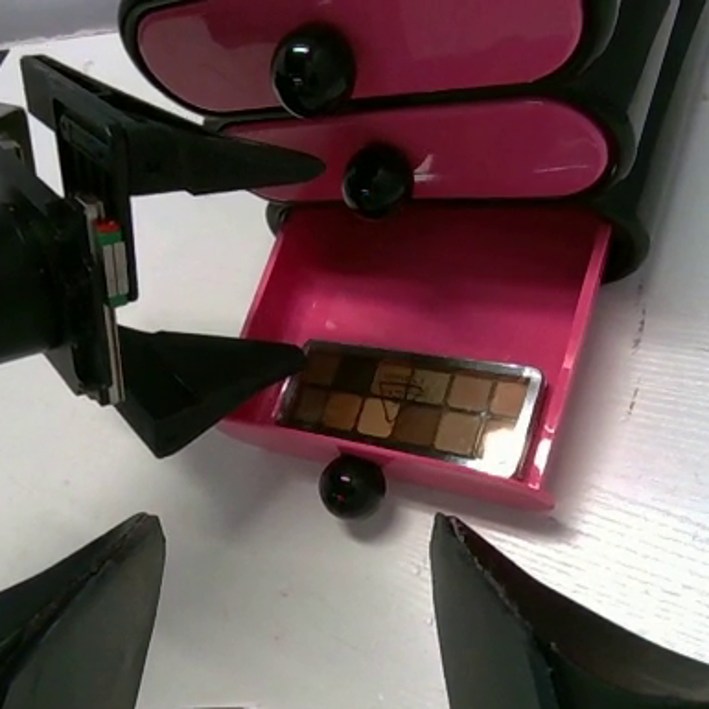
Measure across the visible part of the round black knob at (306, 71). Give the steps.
True size ≈ 2.9 cm
Endpoints: (271, 71), (354, 71)
Size in the image = 354 - 271 = 83 px
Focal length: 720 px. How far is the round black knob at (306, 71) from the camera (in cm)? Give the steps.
Distance = focal length * true size / size in the image = 720 * 2.9 / 83 = 25.2 cm
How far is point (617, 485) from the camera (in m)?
0.299
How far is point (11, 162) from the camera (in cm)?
26.1
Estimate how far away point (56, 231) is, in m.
0.239
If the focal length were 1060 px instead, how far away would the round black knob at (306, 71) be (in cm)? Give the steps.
Distance = focal length * true size / size in the image = 1060 * 2.9 / 83 = 37.0 cm
